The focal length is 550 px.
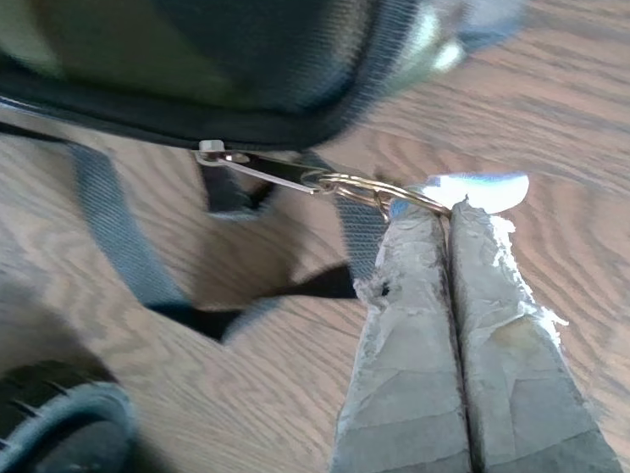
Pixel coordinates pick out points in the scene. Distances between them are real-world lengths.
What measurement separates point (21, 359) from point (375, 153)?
420 millimetres

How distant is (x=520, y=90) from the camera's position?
0.819 ft

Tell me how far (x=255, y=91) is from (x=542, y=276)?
0.203 meters

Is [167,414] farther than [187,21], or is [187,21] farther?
[167,414]

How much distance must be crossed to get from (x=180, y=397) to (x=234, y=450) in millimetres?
60

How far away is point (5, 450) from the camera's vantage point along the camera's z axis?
0.382m

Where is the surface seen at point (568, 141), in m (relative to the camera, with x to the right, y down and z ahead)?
(0.120, -0.045, 0.245)

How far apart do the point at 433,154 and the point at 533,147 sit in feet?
0.167

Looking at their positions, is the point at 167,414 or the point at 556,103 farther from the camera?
the point at 167,414

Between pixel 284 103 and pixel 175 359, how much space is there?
349 mm

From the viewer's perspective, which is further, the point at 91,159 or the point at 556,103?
the point at 91,159

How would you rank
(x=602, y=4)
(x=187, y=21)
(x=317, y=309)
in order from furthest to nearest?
1. (x=317, y=309)
2. (x=602, y=4)
3. (x=187, y=21)

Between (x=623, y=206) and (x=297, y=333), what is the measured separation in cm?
21.5

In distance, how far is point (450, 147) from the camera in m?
0.275

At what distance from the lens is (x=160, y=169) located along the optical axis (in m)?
0.374

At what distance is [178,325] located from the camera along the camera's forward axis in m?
0.420

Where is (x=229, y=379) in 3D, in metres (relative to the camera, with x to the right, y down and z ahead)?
(-0.062, 0.107, 0.415)

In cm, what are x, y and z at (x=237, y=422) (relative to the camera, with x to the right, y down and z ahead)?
(-5.8, 14.4, 42.8)

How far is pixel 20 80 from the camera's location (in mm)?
165

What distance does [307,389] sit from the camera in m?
0.379

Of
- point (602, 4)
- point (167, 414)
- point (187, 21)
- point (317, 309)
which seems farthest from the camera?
point (167, 414)

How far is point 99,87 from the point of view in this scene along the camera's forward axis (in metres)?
0.153

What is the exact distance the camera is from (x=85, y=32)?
5.84 inches
